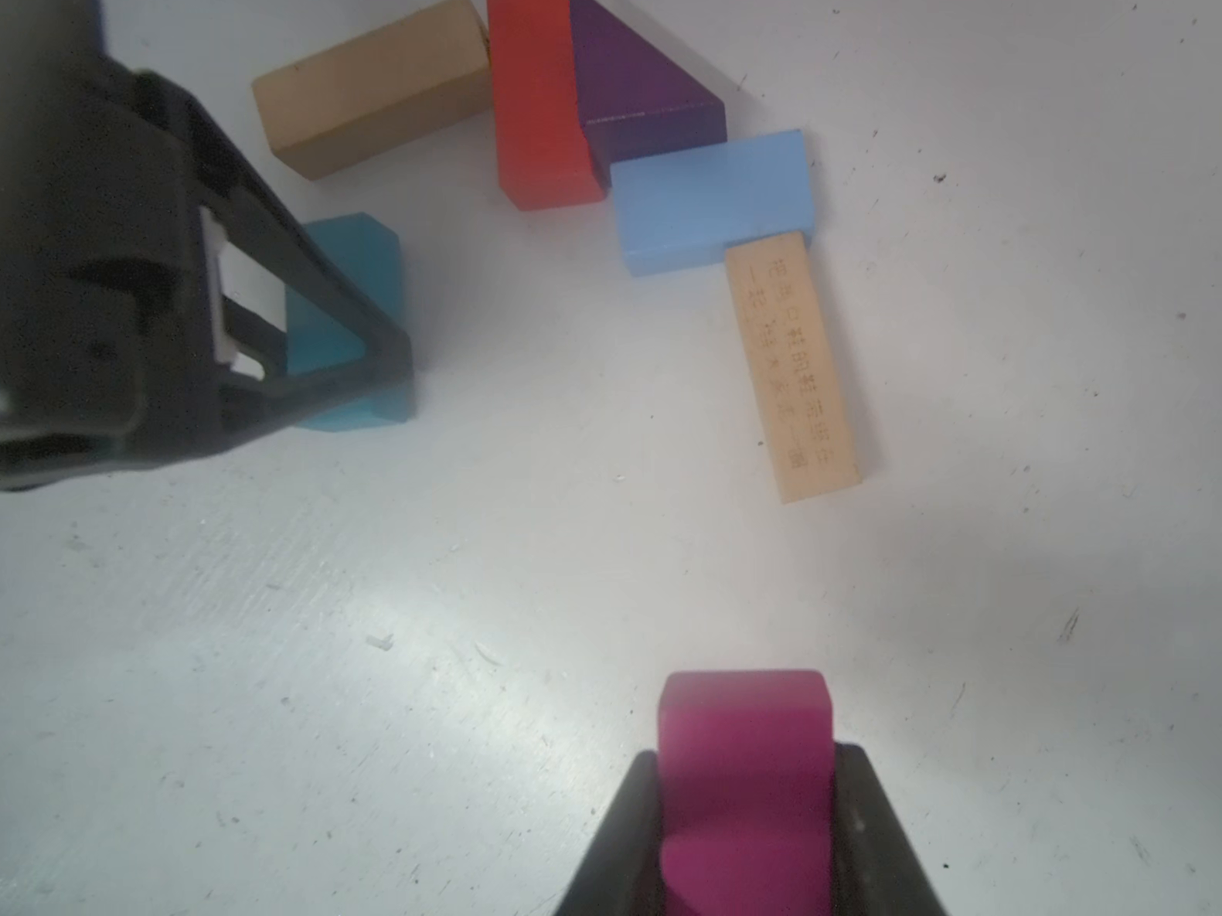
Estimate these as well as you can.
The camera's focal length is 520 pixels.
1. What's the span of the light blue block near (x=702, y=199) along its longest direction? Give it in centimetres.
about 5.8 centimeters
